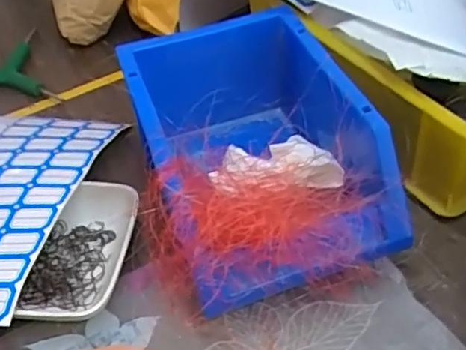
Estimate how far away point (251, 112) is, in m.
0.296
